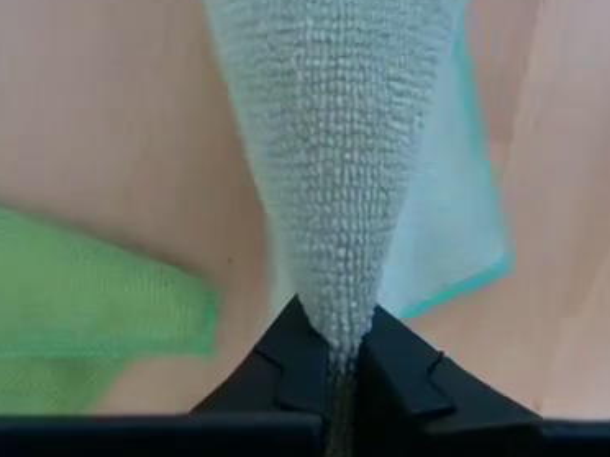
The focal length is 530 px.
* **the towel located at column 333, row 315 observed depth (mm):** 89
* **lens-to-spot at pixel column 2, row 5 distance (mm):** 174
* **closest between the spot at pixel column 446, row 249 and the spot at pixel column 377, row 438:** spot at pixel column 377, row 438
* **farther one between the spot at pixel column 469, row 316 and the spot at pixel column 386, row 138:** spot at pixel column 469, row 316
* **straight-line distance the towel located at column 333, row 315 to the spot at pixel column 446, row 249 (mm):** 145
* **the spot at pixel column 581, row 220 depth (from camera) (mm):** 242
